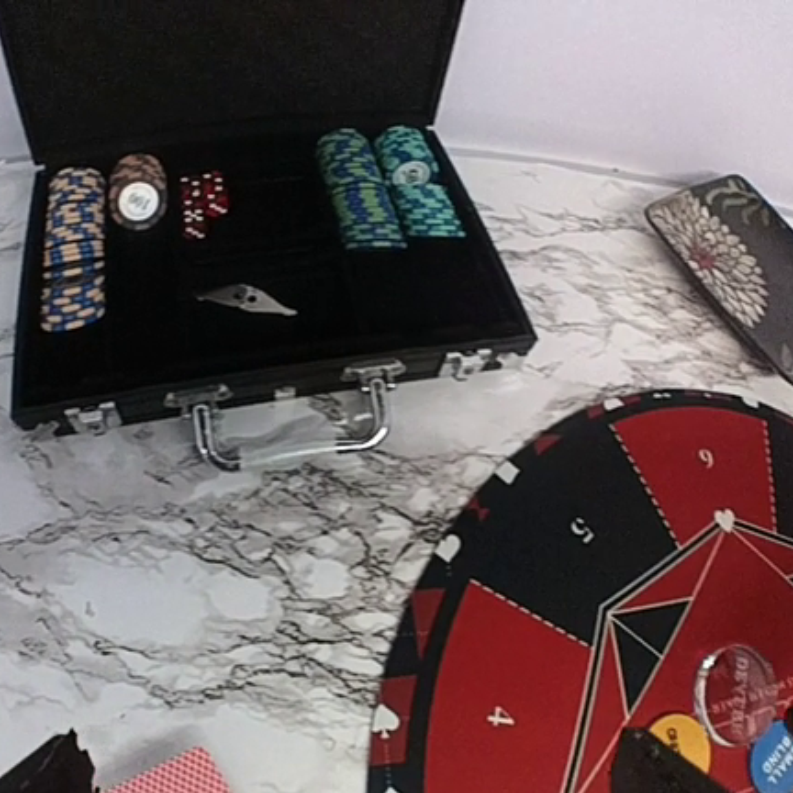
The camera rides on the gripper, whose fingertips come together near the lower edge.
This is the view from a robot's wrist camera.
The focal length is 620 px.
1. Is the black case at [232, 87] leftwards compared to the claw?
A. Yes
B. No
A. Yes
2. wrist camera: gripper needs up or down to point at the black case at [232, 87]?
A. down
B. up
B. up
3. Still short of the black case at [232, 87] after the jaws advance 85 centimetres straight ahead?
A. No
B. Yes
A. No
